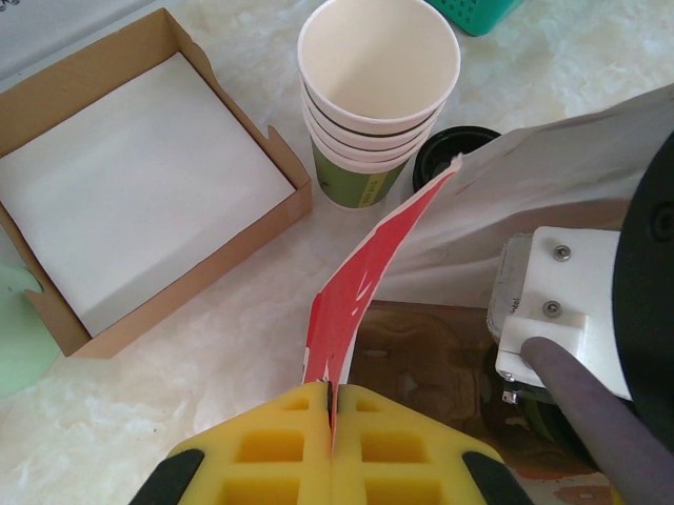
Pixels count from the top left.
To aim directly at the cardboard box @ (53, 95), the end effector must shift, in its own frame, up.
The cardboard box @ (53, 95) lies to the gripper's left.
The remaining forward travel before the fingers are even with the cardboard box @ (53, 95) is 29.8 centimetres.
